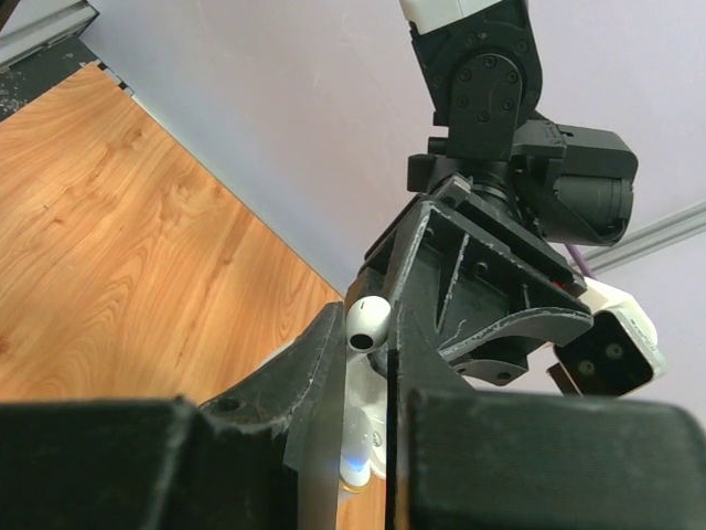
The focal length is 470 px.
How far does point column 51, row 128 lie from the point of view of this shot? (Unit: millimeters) I'd estimate 486mm.
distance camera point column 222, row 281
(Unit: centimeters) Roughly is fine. 59cm or so.
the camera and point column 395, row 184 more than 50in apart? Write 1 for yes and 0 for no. 0
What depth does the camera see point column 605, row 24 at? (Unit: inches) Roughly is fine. 22in, roughly.
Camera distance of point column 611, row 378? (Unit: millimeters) Point column 611, row 378 sits about 237mm away.
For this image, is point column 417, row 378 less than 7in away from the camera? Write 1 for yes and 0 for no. 1
